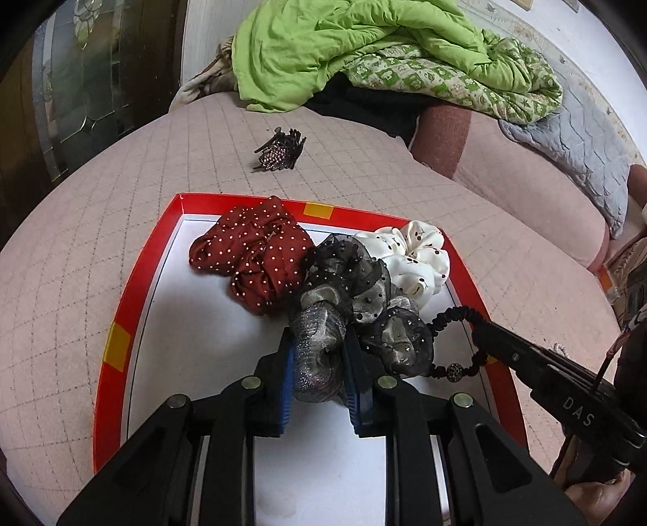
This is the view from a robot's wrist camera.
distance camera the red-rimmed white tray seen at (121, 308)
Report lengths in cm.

11.0cm.

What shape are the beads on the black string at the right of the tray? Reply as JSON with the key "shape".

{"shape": "round"}

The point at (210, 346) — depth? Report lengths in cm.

13.5cm.

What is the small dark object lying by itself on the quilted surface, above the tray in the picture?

A hair claw clip

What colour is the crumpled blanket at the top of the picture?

Bright green

